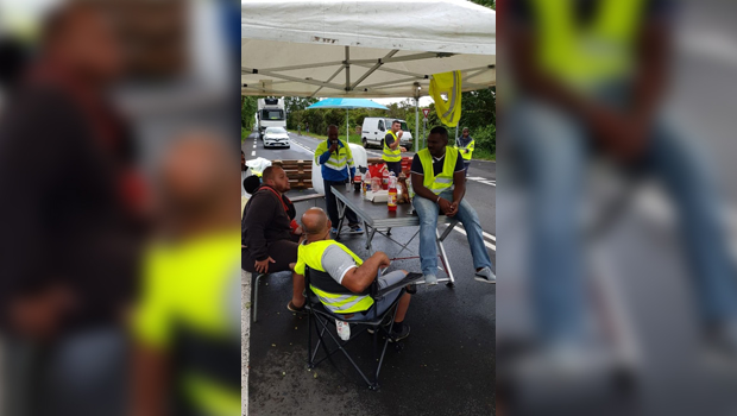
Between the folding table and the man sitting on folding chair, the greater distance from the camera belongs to the folding table.
